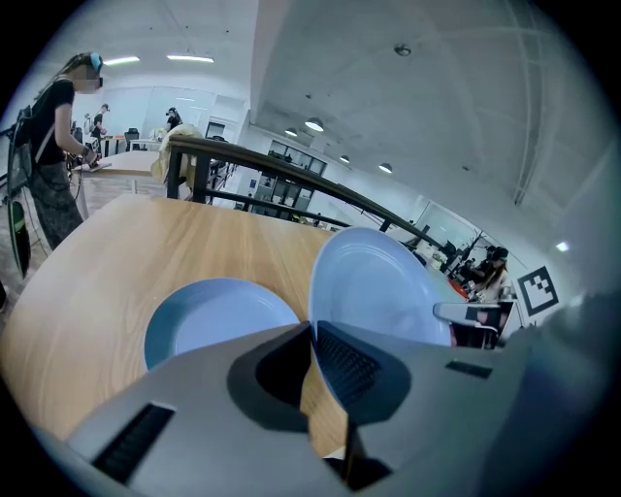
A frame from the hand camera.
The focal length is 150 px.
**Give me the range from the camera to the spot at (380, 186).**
5.46 metres.

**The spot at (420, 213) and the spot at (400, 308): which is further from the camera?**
The spot at (420, 213).

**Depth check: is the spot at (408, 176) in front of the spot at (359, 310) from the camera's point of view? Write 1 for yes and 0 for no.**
0

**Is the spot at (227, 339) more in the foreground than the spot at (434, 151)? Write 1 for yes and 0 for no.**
1

